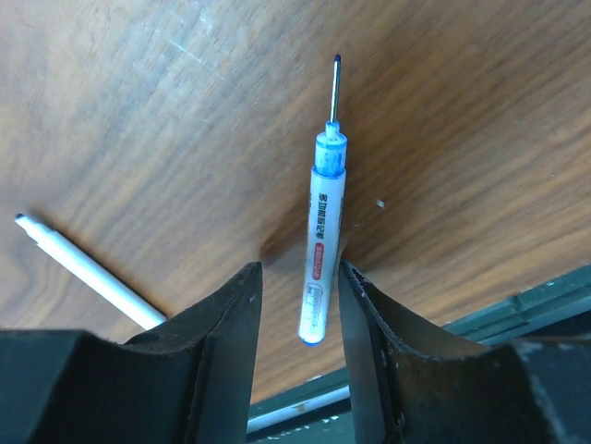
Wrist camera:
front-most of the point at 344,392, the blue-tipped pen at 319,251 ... the blue-tipped pen at 319,251
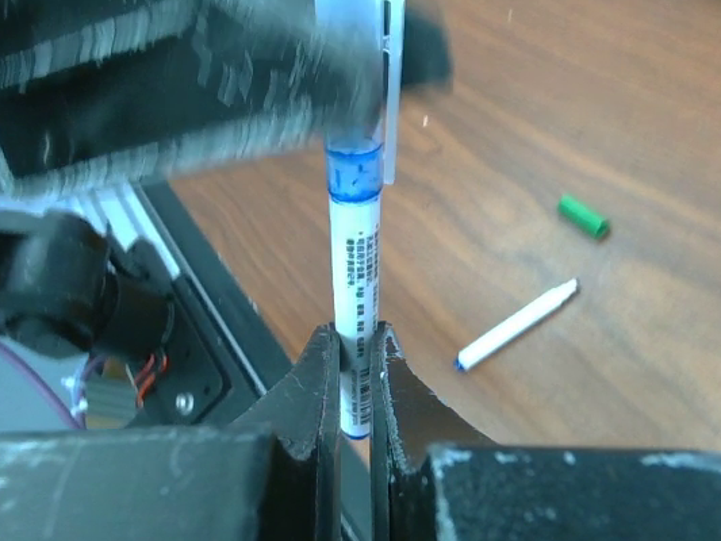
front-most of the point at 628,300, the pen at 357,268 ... the pen at 357,268
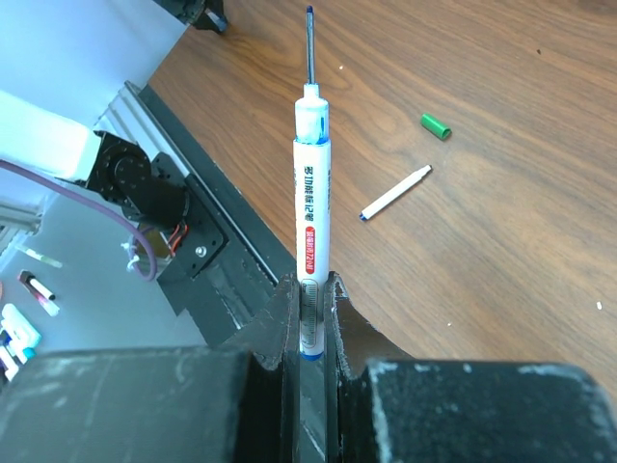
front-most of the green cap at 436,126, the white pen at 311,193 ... the white pen
